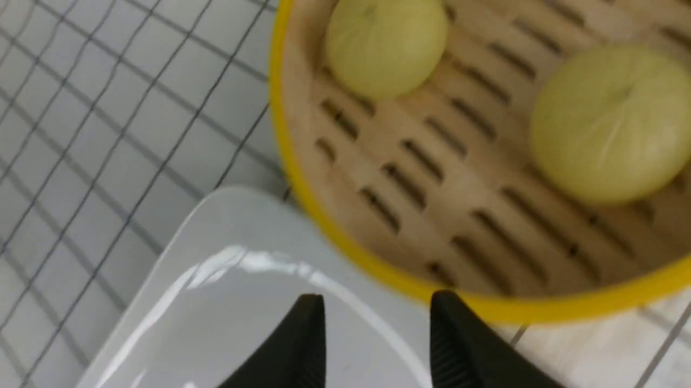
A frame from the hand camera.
What's the depth to point <278, 55> (inches)? Tell me briefly.
Close to 9.4 inches.
I'd like the distance from the camera to point <653, 125>. Report lengths in inches. Tell me briefly.
It's roughly 6.5 inches from the lens.
How far away from the viewer does point <100, 278> sit (inches)? Tell me briefly.
12.4 inches, roughly.
closer to camera: point <148, 129> or point <306, 69>? Tell me briefly.
It looks like point <306, 69> is nearer.
Looking at this photo, what's the depth of point <501, 122> (inches)? Tell me briefly.
8.7 inches or so.
Can you tell how far point <597, 254> is from the camera (inches)? Tell me briefly.
Somewhere near 7.6 inches.
